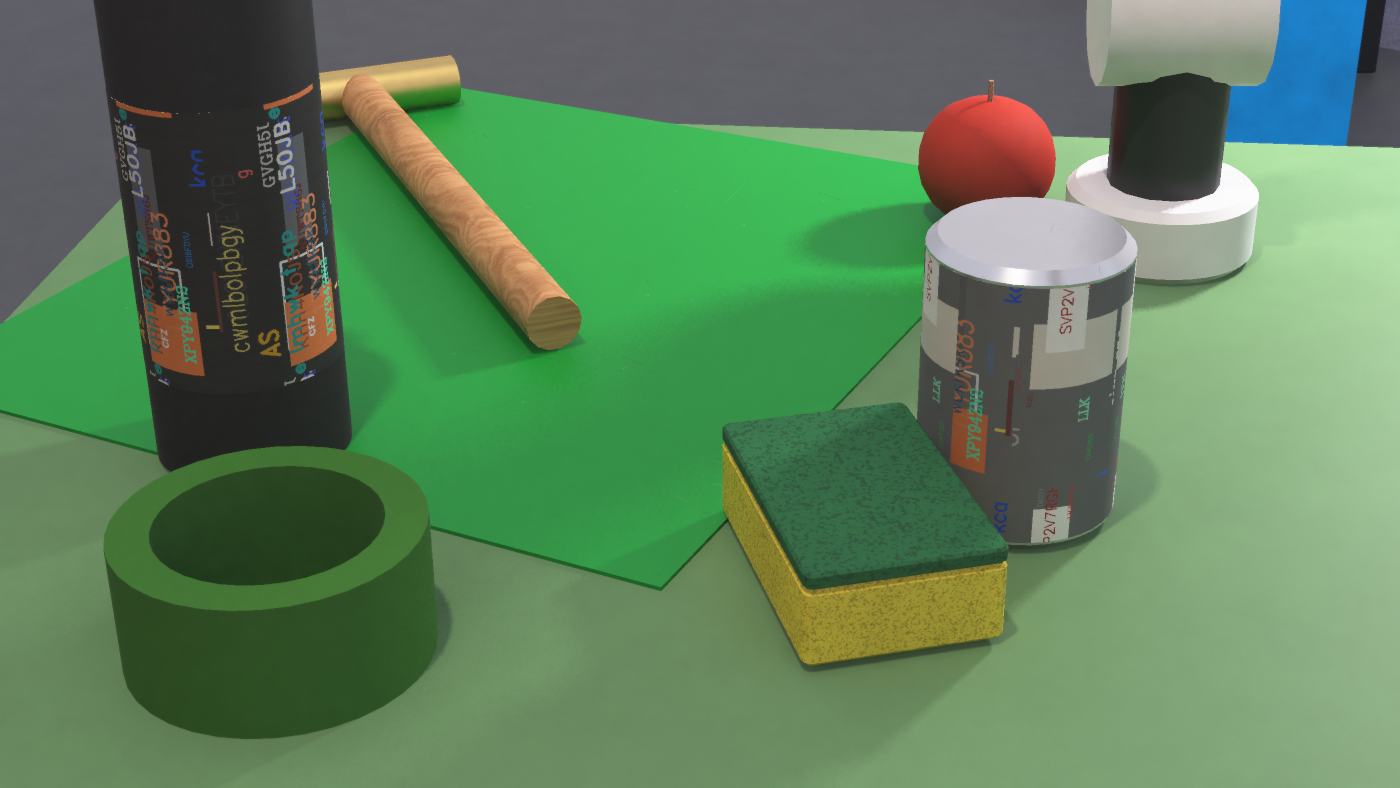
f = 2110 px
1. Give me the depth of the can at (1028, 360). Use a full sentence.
In camera coordinates, the can at (1028, 360) has a depth of 0.725 m.
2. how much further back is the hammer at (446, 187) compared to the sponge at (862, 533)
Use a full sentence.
The depth of the hammer at (446, 187) minus the depth of the sponge at (862, 533) comes out to 0.308 m.
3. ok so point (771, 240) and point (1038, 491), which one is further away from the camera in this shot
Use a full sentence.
Given point (771, 240) and point (1038, 491), the farther one from the lens is point (771, 240).
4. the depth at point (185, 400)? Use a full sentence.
Point (185, 400) appears at a camera distance of 0.791 m.
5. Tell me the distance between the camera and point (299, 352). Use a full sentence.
Point (299, 352) is at a depth of 0.790 m.
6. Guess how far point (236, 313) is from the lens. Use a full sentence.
The distance from the camera to point (236, 313) is 0.772 m.
